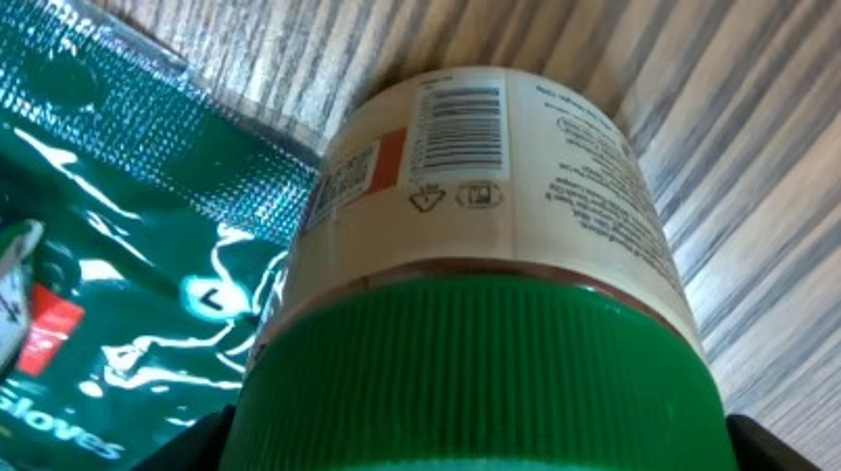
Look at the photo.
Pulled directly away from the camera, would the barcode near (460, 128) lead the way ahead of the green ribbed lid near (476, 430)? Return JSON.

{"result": "yes"}

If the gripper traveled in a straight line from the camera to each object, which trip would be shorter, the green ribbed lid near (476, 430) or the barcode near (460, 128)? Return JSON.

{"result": "the green ribbed lid"}

